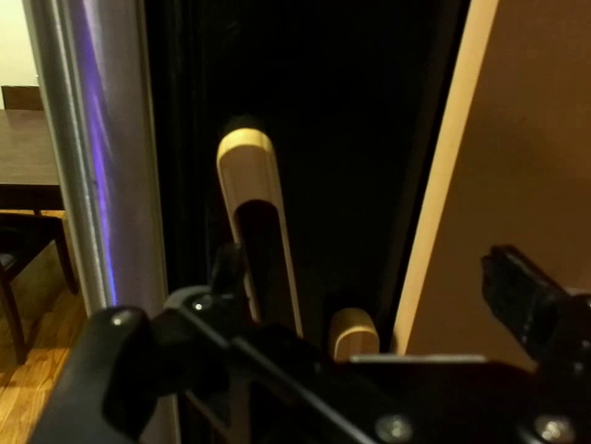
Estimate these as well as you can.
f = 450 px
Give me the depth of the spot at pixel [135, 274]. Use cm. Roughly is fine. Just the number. 24
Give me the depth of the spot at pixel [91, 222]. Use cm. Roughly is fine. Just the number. 22
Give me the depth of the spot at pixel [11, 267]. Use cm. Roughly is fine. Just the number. 146
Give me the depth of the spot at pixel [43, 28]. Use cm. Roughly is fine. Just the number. 18
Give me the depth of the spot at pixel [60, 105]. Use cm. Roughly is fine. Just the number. 19
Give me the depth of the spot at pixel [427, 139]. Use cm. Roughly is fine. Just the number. 22
